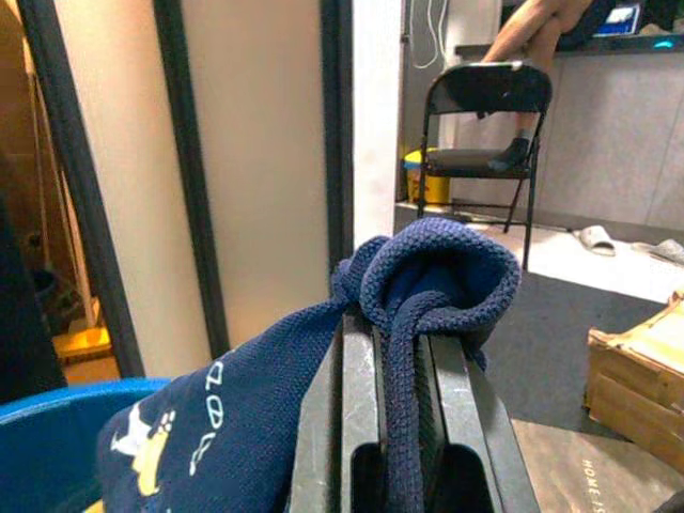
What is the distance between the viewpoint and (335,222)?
0.980 meters

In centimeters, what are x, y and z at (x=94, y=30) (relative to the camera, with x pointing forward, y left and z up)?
(59.3, 34.0, 30.5)

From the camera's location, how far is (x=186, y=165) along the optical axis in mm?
809

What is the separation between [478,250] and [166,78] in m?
0.801

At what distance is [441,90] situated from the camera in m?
1.412

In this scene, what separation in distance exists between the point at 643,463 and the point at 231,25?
3.540 feet

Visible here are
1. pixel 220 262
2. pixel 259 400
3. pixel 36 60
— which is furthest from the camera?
pixel 220 262

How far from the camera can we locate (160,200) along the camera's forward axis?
76.9 cm

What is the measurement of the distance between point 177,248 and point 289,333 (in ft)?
2.530

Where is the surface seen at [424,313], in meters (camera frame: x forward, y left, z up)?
(0.082, -0.016, -0.012)

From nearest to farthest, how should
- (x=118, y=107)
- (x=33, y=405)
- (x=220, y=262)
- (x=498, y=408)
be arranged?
(x=498, y=408)
(x=33, y=405)
(x=118, y=107)
(x=220, y=262)

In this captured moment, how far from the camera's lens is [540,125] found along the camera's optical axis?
1.434 metres

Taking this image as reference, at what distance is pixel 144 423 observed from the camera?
18.7 cm

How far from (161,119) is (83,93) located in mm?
180

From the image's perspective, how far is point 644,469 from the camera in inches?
30.26

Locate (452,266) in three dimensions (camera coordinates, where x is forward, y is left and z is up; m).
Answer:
(0.089, -0.022, -0.003)

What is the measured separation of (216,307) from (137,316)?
0.226m

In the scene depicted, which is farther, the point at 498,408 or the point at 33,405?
the point at 33,405

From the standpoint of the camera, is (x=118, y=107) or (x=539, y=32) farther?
(x=539, y=32)

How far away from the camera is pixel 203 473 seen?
0.125m

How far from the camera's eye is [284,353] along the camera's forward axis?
114mm

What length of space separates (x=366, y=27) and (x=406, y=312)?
95.1 centimetres

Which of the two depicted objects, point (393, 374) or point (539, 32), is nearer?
point (393, 374)
